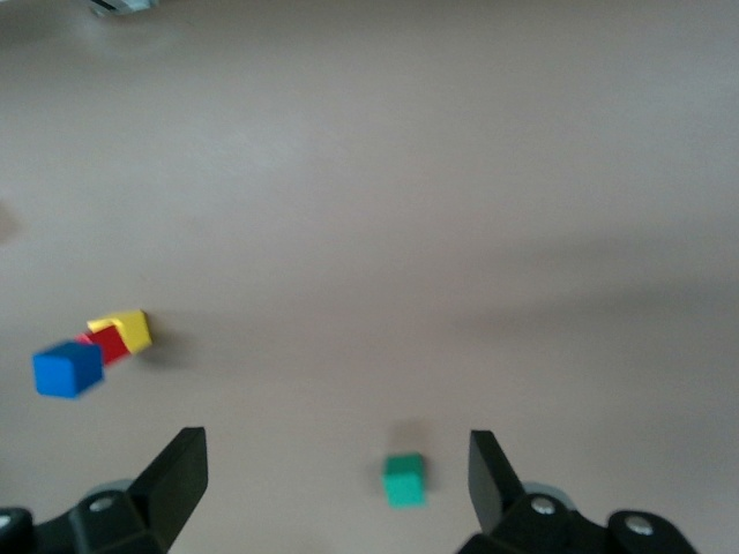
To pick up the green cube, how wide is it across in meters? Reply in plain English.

Around 0.054 m across.

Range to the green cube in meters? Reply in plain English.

Maybe 0.610 m.

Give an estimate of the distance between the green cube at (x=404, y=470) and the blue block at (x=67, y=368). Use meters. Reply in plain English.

The distance is about 0.433 m.

